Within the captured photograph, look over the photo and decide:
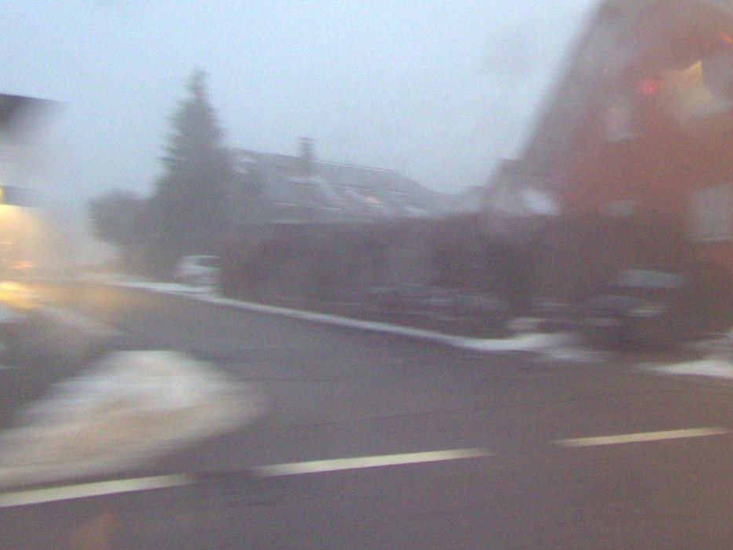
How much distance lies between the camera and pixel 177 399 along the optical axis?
713cm

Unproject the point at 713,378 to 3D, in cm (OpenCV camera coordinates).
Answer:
(459, 132, 985)

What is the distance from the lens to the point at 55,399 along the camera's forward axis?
698 centimetres

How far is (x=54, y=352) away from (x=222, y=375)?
2.44m

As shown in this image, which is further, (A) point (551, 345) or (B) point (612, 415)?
(A) point (551, 345)

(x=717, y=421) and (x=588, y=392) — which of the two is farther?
(x=588, y=392)

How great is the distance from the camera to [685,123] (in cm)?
1772

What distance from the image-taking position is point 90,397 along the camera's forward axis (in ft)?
19.7

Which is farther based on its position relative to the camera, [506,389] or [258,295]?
[258,295]

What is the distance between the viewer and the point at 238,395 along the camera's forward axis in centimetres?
769

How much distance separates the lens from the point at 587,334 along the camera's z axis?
1243cm

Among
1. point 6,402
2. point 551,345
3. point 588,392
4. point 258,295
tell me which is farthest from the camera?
point 258,295

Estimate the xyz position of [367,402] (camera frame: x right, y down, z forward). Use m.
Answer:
(0.02, 1.21, 7.64)

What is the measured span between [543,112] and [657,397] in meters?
15.4

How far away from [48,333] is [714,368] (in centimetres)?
977

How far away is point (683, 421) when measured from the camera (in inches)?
276

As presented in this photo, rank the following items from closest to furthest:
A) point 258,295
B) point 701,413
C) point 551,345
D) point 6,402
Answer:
point 6,402 < point 701,413 < point 551,345 < point 258,295

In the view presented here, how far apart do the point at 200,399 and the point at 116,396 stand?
1.15 m

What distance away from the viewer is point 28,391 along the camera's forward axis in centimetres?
738

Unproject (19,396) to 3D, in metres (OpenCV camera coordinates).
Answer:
(-3.06, 1.04, 7.13)

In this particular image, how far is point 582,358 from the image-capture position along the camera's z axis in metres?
11.6

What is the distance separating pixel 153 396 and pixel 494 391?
11.6ft

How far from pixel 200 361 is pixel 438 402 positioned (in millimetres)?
3648
